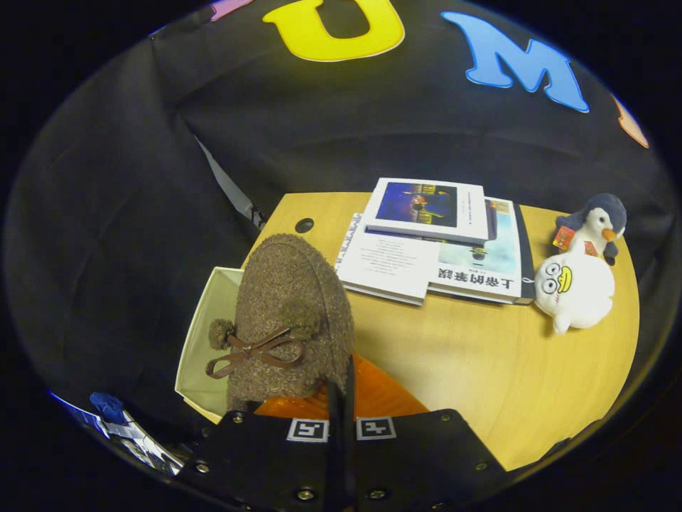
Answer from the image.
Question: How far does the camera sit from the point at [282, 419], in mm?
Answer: 63 millimeters

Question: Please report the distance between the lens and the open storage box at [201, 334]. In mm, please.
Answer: 335 millimeters

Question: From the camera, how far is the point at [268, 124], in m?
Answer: 0.581 meters

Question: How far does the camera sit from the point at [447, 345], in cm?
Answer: 35.8 centimeters

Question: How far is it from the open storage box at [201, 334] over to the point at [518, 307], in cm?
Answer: 59.8 centimeters

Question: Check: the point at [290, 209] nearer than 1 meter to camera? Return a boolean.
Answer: true

